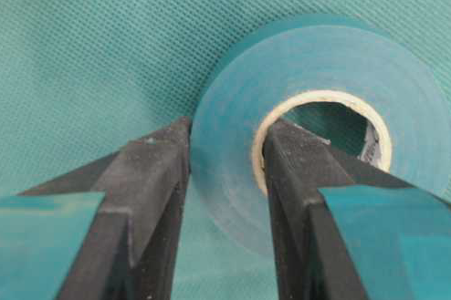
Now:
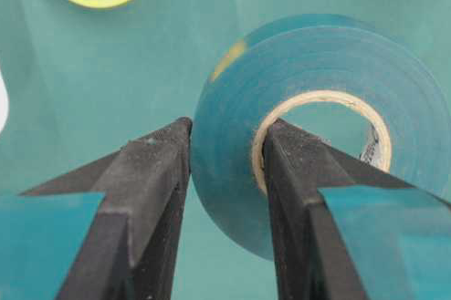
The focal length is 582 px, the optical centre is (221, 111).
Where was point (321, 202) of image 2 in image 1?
on the gripper
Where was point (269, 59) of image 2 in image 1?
moved
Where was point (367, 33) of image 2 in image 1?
moved
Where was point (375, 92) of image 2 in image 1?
moved
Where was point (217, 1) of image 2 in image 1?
out of view
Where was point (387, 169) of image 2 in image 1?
moved
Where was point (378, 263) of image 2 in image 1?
on the gripper
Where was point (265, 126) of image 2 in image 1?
moved
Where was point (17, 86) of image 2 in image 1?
out of view
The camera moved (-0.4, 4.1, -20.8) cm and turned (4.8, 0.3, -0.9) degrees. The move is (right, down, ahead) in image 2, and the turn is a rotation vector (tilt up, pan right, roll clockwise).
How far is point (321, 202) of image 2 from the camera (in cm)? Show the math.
Match in image 1: it moves with the camera, so can't triangulate
Depth: about 9.3 cm
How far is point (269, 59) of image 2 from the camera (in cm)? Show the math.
Match in image 1: it moved, so can't triangulate
Depth: about 14.5 cm
